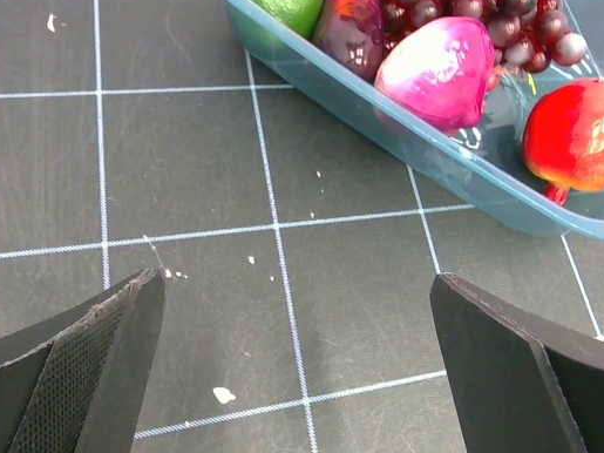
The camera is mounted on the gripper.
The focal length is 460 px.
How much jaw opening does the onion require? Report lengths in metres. roughly 0.059 m
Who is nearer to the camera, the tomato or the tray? the tray
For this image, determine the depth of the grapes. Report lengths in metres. roughly 0.281 m
